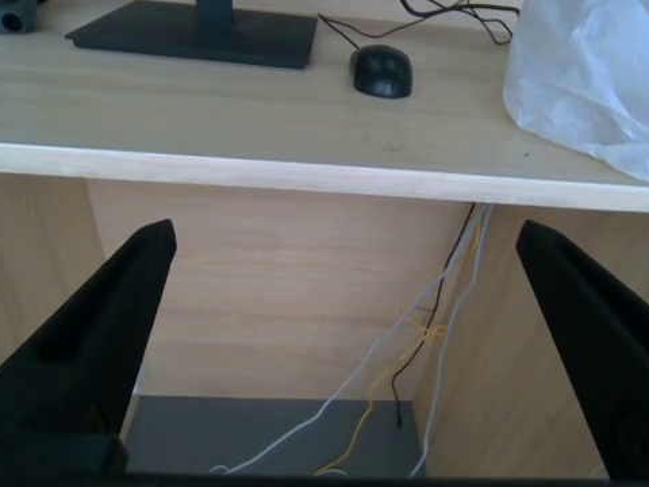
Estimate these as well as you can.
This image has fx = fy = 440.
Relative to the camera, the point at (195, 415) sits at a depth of 104.2 centimeters.
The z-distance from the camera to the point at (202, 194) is 75.2 centimeters.
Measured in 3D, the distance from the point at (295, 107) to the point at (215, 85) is 7.0 centimeters.
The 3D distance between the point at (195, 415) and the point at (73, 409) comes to 107.9 centimeters.
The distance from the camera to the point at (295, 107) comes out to 32.3 centimeters.
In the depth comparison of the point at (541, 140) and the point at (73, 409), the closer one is the point at (73, 409).
